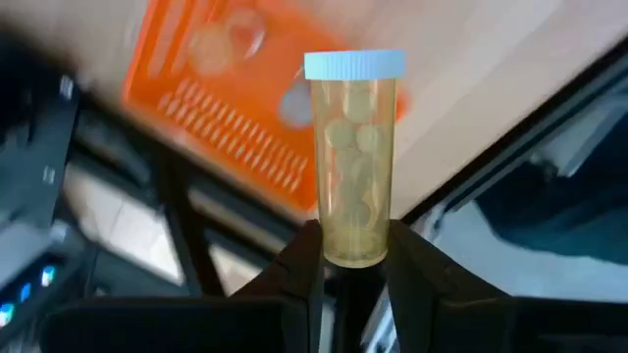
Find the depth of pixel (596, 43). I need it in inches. It's about 8.2 in away.
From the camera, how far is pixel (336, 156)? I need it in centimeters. Pixel (336, 156) sits about 10.2 cm away.
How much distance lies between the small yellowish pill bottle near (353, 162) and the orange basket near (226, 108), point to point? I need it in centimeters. The distance is about 17.1 cm.
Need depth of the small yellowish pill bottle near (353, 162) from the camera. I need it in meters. Around 0.100 m.
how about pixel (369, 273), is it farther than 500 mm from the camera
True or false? false
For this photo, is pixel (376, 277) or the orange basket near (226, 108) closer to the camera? The orange basket near (226, 108) is closer.
